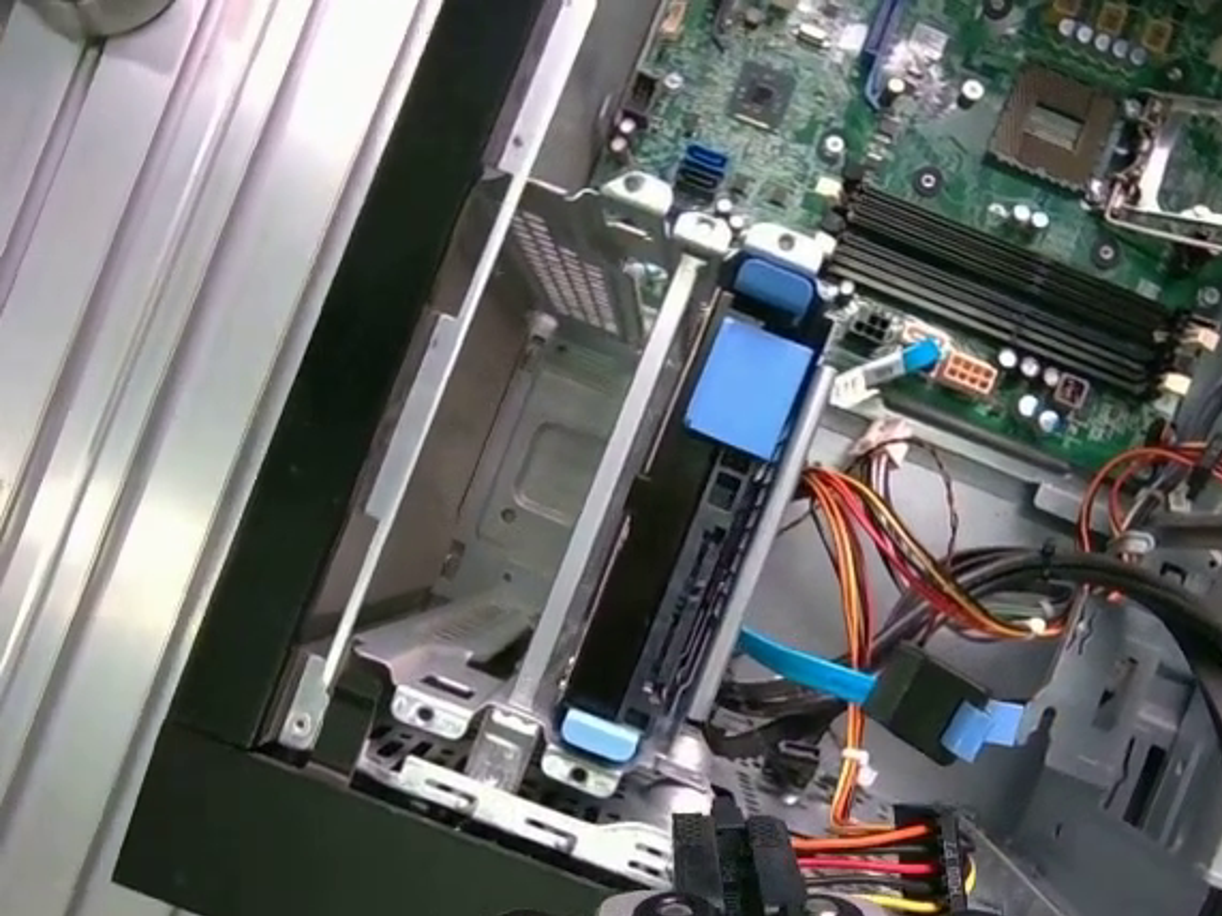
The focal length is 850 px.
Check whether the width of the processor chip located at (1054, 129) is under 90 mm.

Yes

